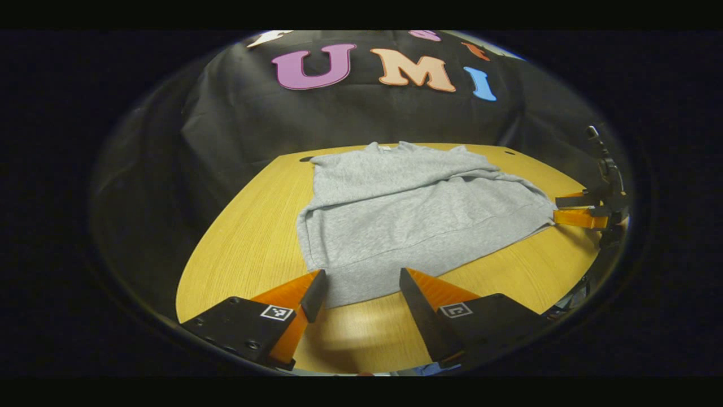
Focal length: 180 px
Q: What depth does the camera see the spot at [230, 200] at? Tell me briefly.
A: Maybe 677 millimeters.
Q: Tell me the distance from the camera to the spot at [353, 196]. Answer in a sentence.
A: That's 261 millimeters.
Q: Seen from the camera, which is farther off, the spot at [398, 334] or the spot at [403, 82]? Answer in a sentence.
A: It would be the spot at [403, 82].
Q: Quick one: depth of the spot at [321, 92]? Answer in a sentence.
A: I'd say 512 millimeters.
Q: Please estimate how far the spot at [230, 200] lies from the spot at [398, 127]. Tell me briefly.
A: Around 824 millimeters, point to point.
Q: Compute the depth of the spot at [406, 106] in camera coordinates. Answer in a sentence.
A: I'd say 599 millimeters.
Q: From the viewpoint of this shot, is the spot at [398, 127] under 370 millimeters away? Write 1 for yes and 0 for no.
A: 0
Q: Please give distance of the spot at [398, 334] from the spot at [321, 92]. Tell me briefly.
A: About 722 millimeters.
